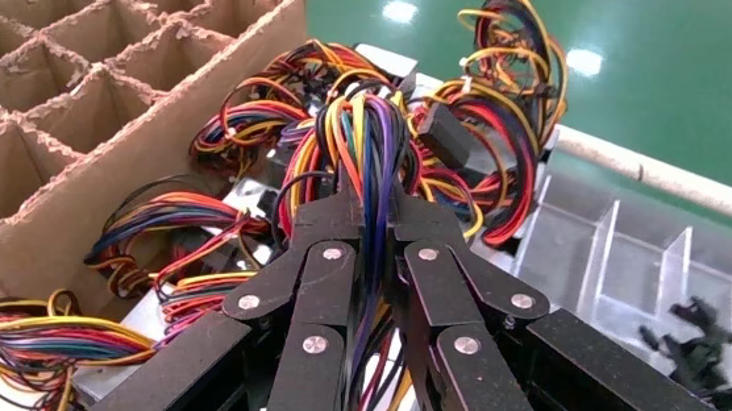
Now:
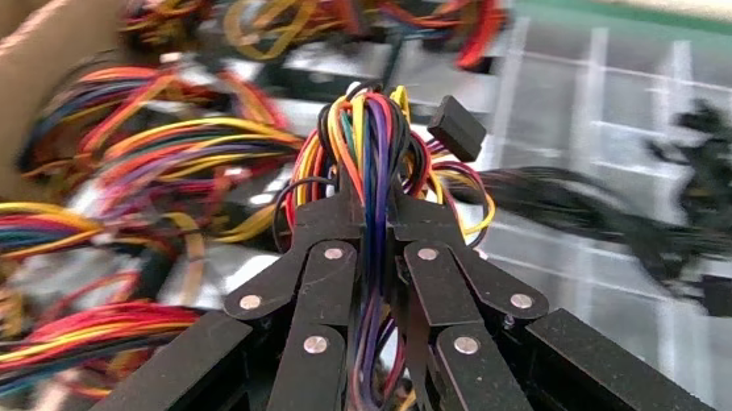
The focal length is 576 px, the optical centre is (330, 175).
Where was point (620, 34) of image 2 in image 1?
[636, 206]
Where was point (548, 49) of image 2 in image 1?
[566, 205]
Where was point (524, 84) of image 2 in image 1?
[539, 235]
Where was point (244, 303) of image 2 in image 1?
on the gripper
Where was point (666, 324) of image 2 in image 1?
out of view
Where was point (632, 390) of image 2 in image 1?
on the gripper
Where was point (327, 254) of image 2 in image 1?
on the gripper
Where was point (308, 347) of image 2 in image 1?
on the gripper
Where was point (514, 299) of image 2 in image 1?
on the gripper
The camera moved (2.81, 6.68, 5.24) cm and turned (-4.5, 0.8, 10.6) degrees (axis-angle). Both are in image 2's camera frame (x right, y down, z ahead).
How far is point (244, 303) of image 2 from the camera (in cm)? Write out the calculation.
Same point in image 1: it moves with the camera, so can't triangulate
Depth by eye: about 10.2 cm
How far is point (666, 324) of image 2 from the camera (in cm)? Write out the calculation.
Same point in image 1: out of view, so can't triangulate
Depth by eye: about 39.7 cm
